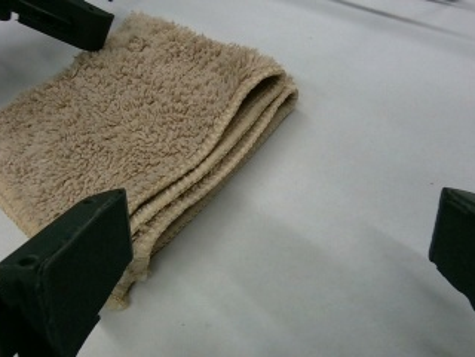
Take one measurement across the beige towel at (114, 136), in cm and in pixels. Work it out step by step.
Actual size ≈ 12.2 cm
Edge pixels: (30, 236), (199, 36)
Size in the image = sqrt((199 - 30)^2 + (236 - 36)^2) = 262 px
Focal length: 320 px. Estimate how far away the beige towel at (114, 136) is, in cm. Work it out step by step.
Distance from the camera = focal length * actual size / size in the image = 320 * 12.2 / 262 = 14.9 cm
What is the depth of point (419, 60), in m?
0.162
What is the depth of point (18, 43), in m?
0.243
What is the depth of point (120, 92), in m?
0.169
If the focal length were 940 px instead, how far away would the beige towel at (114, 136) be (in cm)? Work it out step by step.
Distance from the camera = focal length * actual size / size in the image = 940 * 12.2 / 262 = 43.8 cm
